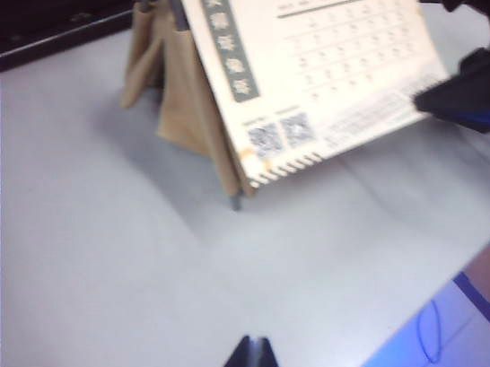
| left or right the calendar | right |
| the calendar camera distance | 25.9 centimeters |
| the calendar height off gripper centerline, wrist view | 1.9 centimeters up |
